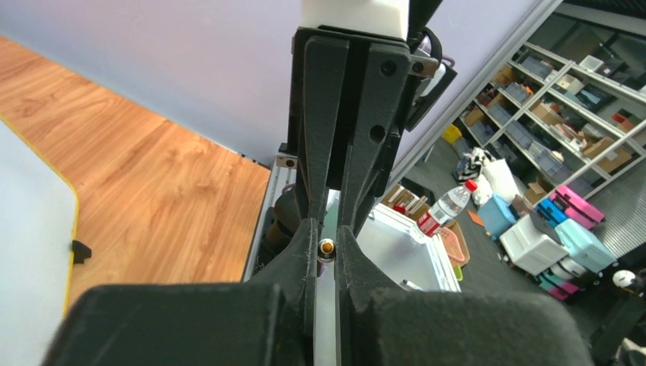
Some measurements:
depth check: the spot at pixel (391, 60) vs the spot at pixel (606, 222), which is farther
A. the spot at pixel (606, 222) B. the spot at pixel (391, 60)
A
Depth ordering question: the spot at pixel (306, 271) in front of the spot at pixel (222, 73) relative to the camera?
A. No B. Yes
B
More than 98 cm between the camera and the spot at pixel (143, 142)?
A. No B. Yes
A
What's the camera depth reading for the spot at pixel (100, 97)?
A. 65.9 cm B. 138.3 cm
A
